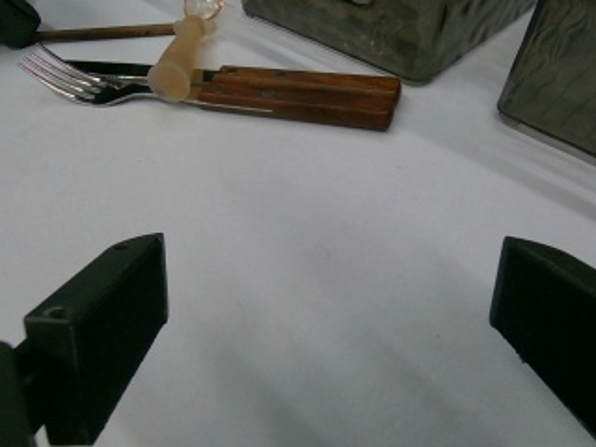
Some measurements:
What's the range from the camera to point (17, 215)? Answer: 17.4cm
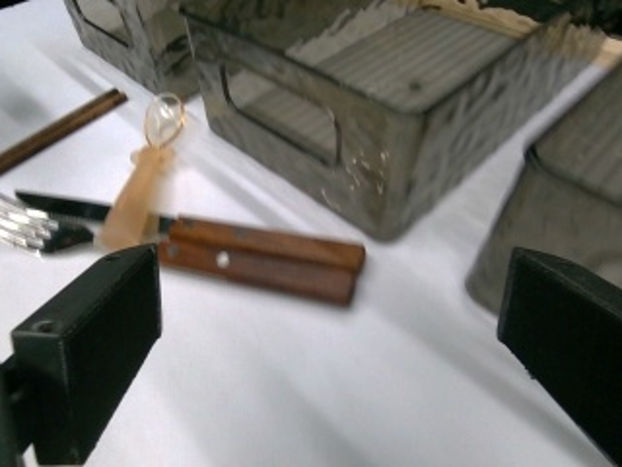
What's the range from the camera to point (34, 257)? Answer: 21.2cm
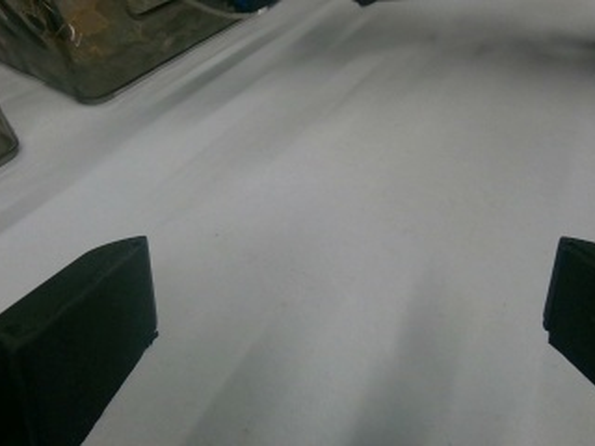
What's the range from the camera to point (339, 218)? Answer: 16.9cm
